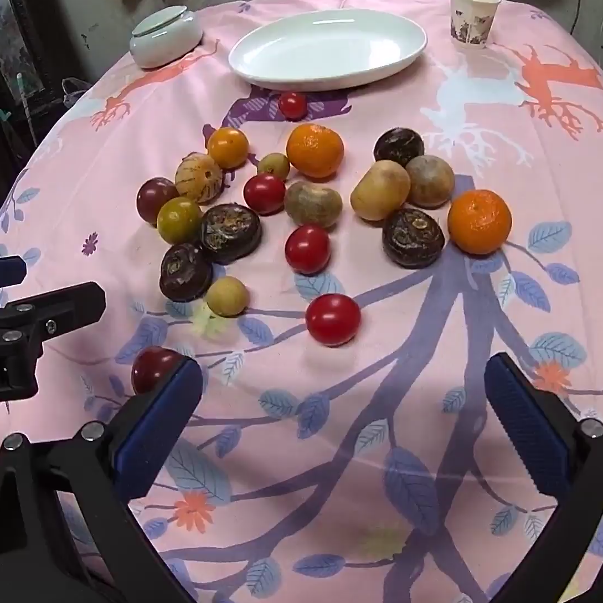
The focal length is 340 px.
If you set aside whichever of the red tomato at [331, 314] and the paper cup at [473, 7] is farther from the camera, is the paper cup at [473, 7] what remains?
=> no
Were the orange at [479, 217] exchanged with an item placed at the very middle of the picture, in which direction, left or right, would the orange at [479, 217] be carried?
=> left
Cropping slivers off the image's upper edge, which object is lost sooner, the orange at [479, 217] or the red tomato at [331, 314]?
=> the orange
Between the red tomato at [331, 314] and the paper cup at [473, 7], which has the larger pixel column number, counting from the image's left edge: the red tomato at [331, 314] or the paper cup at [473, 7]?
=> the paper cup
If I flick the orange at [479, 217] sideways toward whichever left-or-right border of the image is farthest, does it go left or right?
=> left
If I put my fingers on the right side of the red tomato at [331, 314], from the camera's view, are they between the red tomato at [331, 314] and the paper cup at [473, 7]?
=> yes
